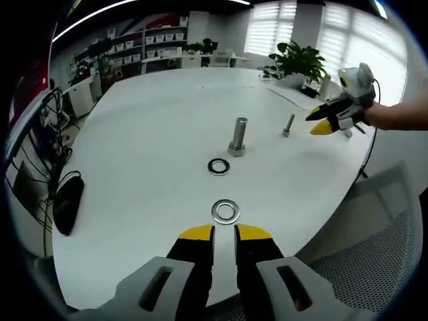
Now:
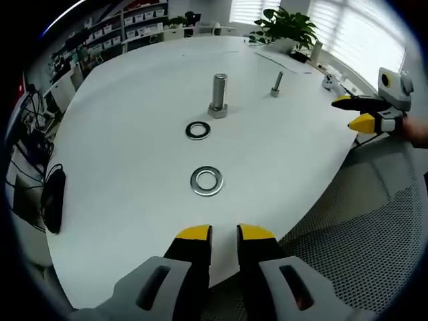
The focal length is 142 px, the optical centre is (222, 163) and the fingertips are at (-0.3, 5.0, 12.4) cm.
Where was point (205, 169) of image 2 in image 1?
[225, 201]
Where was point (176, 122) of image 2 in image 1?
[199, 156]
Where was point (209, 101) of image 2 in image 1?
[229, 141]
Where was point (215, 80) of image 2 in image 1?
[237, 123]
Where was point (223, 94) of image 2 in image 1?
[242, 136]
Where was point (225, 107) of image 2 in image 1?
[243, 147]
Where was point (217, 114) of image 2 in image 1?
[235, 152]
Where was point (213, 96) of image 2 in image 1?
[234, 137]
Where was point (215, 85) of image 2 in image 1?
[236, 127]
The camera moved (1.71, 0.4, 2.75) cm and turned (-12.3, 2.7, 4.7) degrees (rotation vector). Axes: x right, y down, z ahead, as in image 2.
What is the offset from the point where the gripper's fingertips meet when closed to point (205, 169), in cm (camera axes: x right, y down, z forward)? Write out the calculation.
In image 1: (225, 201)
Lens distortion: small
Corrected for the turn = (225, 201) rotated by (12.3, -2.7, -4.7) degrees = (220, 170)
Disparity in x = 220 - 205 = 15 px
Pixels from centre = 220 - 222 = -2 px
Depth = (focal length * move right - pixels from centre * move ahead) / disparity = (142 * 1.71 - (-2) * 2.75) / 15 = (242.82 - (-5.5)) / 15 = 248.32 / 15 = 16.6 cm
Right of the camera = (x - centre x) * depth / focal length = (205 - 222) * 16.6 / 142 = -2.0 cm
Down from the camera = (y - centre y) * depth / focal length = (169 - 163) * 16.6 / 142 = 0.7 cm
From the fingertips = (right, down, depth) - fingertips = (-2.0, 0.7, 16.6) - (-0.3, 5.0, 12.4) = (-1.7, -4.3, 4.2) cm
Between the fingers? no
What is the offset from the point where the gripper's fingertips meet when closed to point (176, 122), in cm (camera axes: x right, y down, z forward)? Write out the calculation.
In image 1: (199, 156)
Lens distortion: too large to triangulate
Estimated depth: about 20.6 cm
Right of the camera: about -7.0 cm
Down from the camera: about -6.3 cm
From the fingertips = (right, down, depth) - fingertips = (-7.0, -6.3, 20.6) - (-0.3, 5.0, 12.4) = (-6.7, -11.3, 8.2) cm
Between the fingers? no
